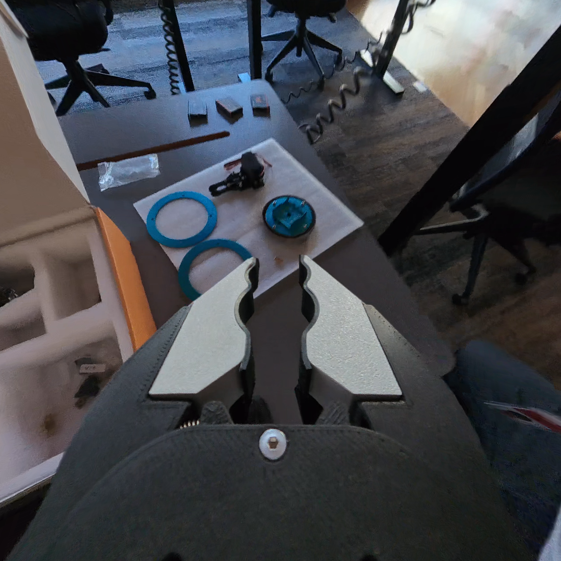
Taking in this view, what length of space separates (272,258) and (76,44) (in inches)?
61.22

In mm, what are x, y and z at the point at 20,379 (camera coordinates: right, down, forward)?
(-288, 110, 261)

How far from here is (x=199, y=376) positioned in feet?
0.224

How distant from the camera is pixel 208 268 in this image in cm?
38.2

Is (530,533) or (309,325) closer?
(309,325)

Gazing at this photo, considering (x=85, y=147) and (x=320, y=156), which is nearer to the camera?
(x=85, y=147)

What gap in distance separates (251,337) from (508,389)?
0.466 meters

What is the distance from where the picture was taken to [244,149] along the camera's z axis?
0.496 meters

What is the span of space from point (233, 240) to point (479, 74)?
2830mm

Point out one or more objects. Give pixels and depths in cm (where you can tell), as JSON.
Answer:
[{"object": "small black mechanism", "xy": [240, 179], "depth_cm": 44.3}, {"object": "low dark table", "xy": [127, 133], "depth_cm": 49.7}, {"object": "clear bag", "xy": [129, 171]}, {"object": "open white box", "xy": [54, 303], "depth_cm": 28.1}, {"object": "table leg", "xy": [473, 164], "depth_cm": 58.0}, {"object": "white sheet", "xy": [330, 209], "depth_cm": 44.2}]

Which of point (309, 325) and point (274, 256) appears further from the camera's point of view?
point (274, 256)

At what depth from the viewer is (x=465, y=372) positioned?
0.459 meters

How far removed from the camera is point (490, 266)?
123.7 cm

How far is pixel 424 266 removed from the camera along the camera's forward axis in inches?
48.04

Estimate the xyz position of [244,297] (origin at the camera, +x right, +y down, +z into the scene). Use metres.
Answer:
(-0.015, 0.007, 0.100)

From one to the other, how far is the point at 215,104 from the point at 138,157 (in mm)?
234

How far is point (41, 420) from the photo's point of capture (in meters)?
0.272

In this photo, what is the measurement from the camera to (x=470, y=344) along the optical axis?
1.677 ft
